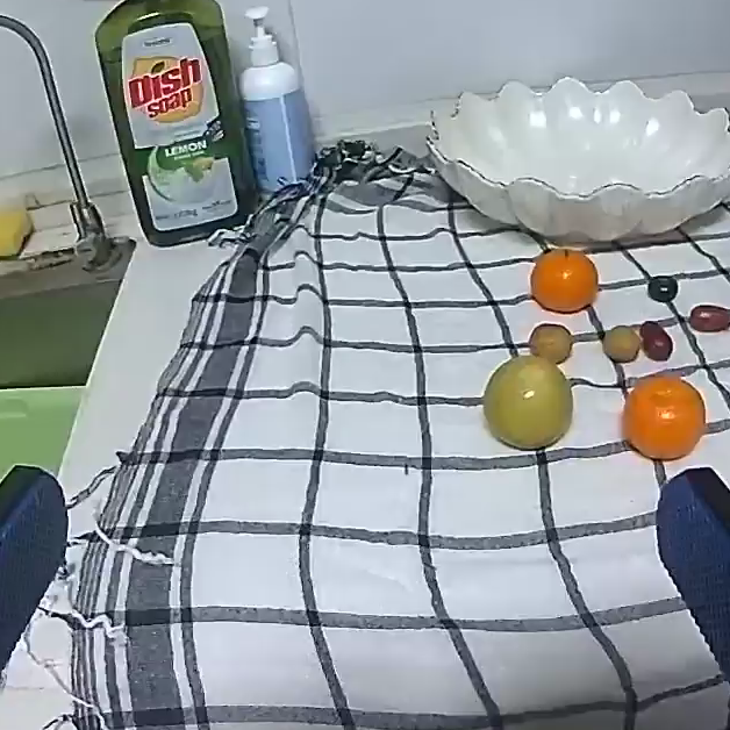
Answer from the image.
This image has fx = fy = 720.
| gripper opening for the yellow-green fruit located at (528, 394) | 4.7 cm |
| which nearer the white scalloped bowl located at (566, 164) or the yellow-green fruit located at (528, 394) | the yellow-green fruit |
| depth reading for the checked cloth located at (399, 641) | 27.7 cm |
| the white scalloped bowl located at (566, 164) to the checked cloth located at (399, 641) dist | 51.2 cm |
